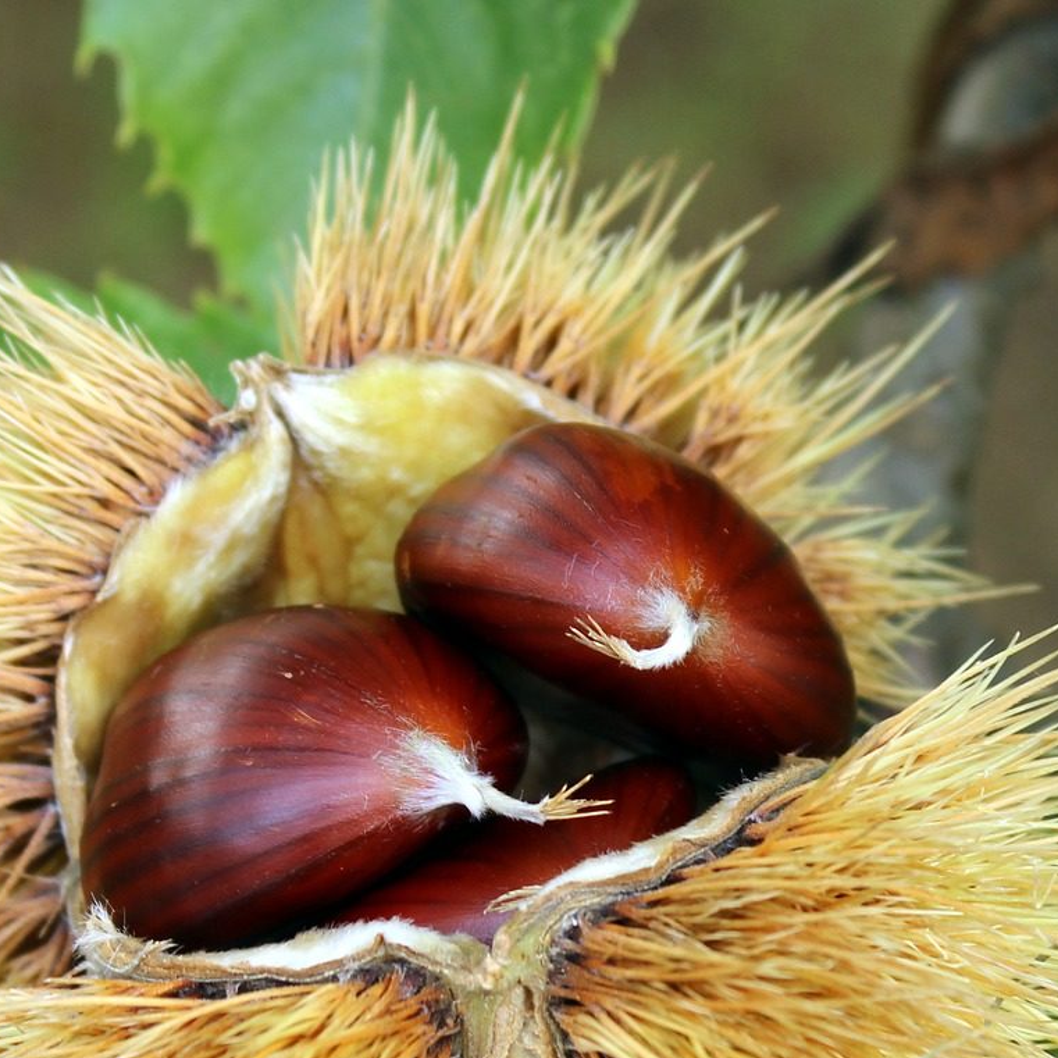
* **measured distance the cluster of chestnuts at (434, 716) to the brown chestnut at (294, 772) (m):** 0.01
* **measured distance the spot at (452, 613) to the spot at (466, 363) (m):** 0.02
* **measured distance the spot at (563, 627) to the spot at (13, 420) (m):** 0.04
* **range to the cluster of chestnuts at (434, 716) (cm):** 14
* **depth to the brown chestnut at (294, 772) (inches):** 6
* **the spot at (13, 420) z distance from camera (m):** 0.16
